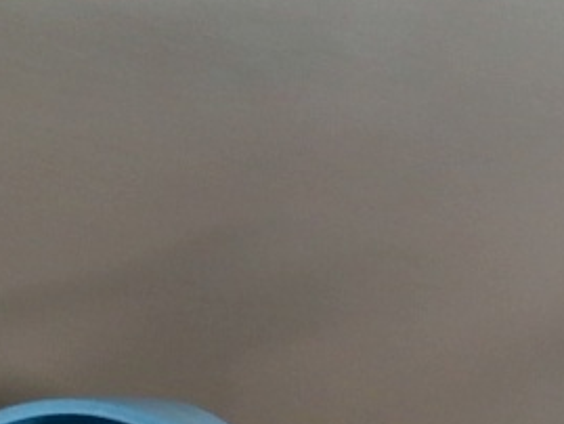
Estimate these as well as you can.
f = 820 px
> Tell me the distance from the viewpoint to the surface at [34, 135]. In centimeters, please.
28.2
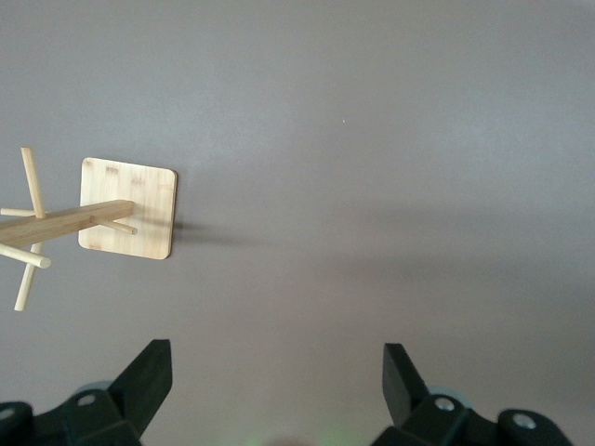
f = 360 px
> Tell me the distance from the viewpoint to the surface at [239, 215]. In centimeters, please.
63.5
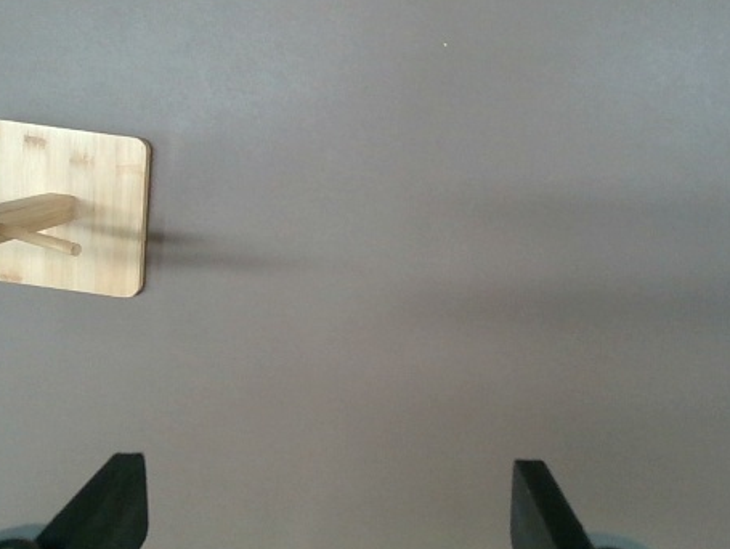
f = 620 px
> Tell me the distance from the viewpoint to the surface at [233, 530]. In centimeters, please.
70.0
